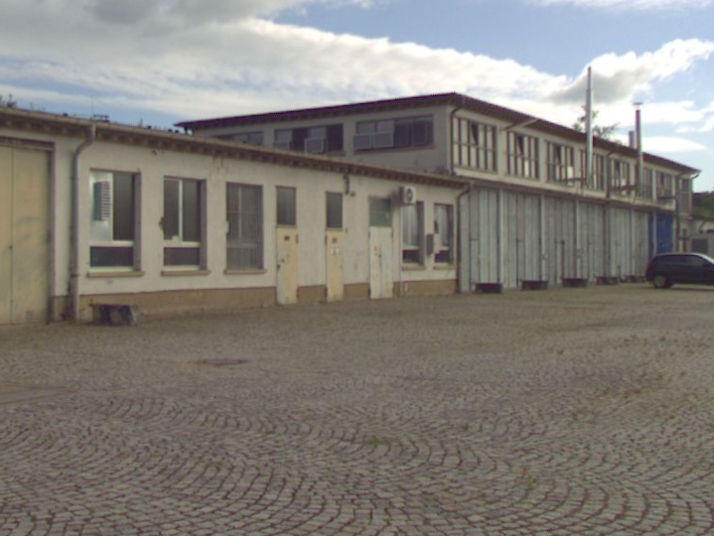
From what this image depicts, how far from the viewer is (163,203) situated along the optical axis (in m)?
23.4

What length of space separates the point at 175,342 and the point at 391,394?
7042mm

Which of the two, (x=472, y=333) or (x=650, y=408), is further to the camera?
(x=472, y=333)

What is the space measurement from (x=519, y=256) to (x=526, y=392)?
34.4m

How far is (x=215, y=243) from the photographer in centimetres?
2509

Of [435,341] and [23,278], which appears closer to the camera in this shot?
[435,341]

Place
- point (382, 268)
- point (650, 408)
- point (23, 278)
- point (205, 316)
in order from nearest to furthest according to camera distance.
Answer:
point (650, 408) < point (23, 278) < point (205, 316) < point (382, 268)

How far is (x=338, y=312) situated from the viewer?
26.6 meters

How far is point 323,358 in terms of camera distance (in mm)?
14898

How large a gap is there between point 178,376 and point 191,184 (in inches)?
543

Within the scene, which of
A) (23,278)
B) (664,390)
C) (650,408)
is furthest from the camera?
(23,278)

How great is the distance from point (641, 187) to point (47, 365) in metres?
49.6

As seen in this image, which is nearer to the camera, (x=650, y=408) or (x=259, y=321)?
(x=650, y=408)

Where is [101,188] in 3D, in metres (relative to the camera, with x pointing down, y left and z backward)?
(-1.68, 5.65, -21.64)

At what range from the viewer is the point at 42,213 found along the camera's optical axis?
20.2 m

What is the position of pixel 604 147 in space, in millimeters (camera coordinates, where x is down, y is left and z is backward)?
(-6234, -12942, -54825)

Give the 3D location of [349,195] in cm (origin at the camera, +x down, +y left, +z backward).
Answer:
(-217, 27, -3097)

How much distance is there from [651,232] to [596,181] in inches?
448

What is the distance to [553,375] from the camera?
12.4 meters

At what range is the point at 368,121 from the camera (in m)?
39.8

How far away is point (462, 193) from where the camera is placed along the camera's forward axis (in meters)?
39.6

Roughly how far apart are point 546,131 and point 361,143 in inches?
440

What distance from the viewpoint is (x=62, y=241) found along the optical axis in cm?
2051
